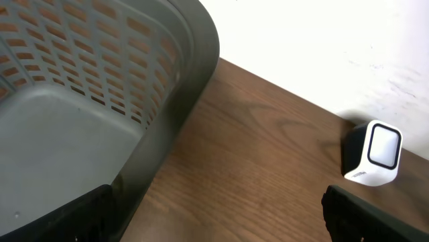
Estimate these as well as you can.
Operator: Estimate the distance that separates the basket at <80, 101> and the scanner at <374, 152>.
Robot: Close to 0.566 m.
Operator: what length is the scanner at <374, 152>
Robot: About 0.142 m, I think.
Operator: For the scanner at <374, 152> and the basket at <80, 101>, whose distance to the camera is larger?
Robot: The scanner is deeper.
